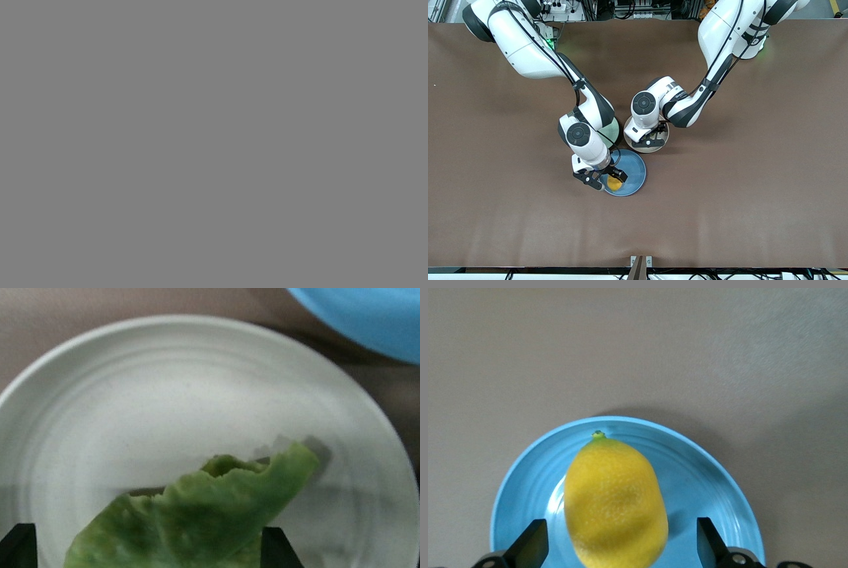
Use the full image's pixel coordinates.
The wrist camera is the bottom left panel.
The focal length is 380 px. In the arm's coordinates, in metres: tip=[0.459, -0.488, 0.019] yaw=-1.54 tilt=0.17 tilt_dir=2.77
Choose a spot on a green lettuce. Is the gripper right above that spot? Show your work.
Green lettuce: at (190, 555)
Spot straight below the gripper: (152, 534)
Error right in the image ≈ 0.018 m
Error up in the image ≈ -0.005 m
Image right, in the arm's axes = (cos(yaw), sin(yaw)) = (cos(-1.54), sin(-1.54)) = (0.031, -1.000)
Image up, in the arm's axes = (-sin(yaw), cos(yaw)) = (1.000, 0.031)
Move = error right × image right + error up × image up = 0.018 × (0.031, -1.000) + (-0.005) × (1.000, 0.031) = (-0.004, -0.018) m
New position = tip + move = (0.459, -0.488) + (-0.004, -0.018) = (0.455, -0.506) m
Length of the move = √((-0.004)² + (-0.018)²) = 0.018 m
Lined up (within 0.02 m)? 0.018 < 0.02, so yes
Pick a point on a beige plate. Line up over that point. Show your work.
Beige plate: at (151, 397)
Spot straight below the gripper: (152, 534)
Error right in the image ≈ 0.000 m
Error up in the image ≈ 0.061 m
Image right, in the arm's axes = (cos(yaw), sin(yaw)) = (cos(-1.54), sin(-1.54)) = (0.031, -1.000)
Image up, in the arm's axes = (-sin(yaw), cos(yaw)) = (1.000, 0.031)
Move = error right × image right + error up × image up = 0.000 × (0.031, -1.000) + 0.061 × (1.000, 0.031) = (0.061, 0.002) m
New position = tip + move = (0.459, -0.488) + (0.061, 0.002) = (0.520, -0.486) m
Length of the move = √(0.061² + 0.002²) = 0.061 m
Lined up before moving (within 0.02 m)? 0.061 ≥ 0.02, so no
